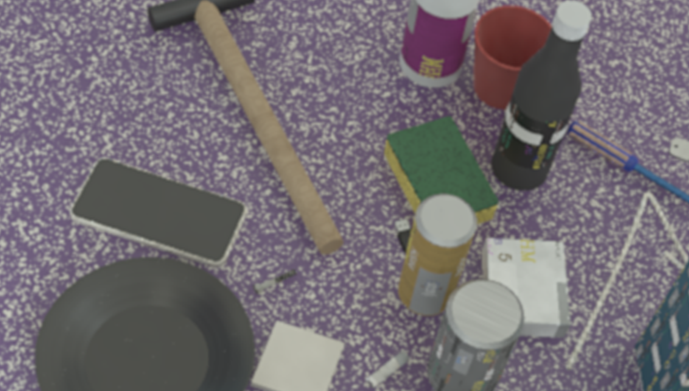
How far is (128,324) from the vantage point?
3.701ft

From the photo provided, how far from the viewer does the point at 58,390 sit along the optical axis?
107.5 centimetres

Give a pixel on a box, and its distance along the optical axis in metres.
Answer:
(532, 281), 1.161 metres

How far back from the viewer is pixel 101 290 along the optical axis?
44.62 inches

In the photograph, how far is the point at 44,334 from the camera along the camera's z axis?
1098mm

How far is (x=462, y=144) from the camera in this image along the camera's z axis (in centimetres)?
123.5

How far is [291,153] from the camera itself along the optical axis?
1.221 meters

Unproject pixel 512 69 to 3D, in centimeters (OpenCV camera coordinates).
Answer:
(16.5, -12.4, 123.0)

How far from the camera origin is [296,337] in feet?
3.708

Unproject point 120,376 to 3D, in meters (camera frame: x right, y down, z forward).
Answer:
(-0.196, 0.158, 1.100)

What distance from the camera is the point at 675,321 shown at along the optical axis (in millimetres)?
1054

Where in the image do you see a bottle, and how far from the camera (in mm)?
(442,11), 1215 mm

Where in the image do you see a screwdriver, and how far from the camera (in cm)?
(622, 159), 126.2 cm

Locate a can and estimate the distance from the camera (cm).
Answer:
(436, 254), 106.6 cm
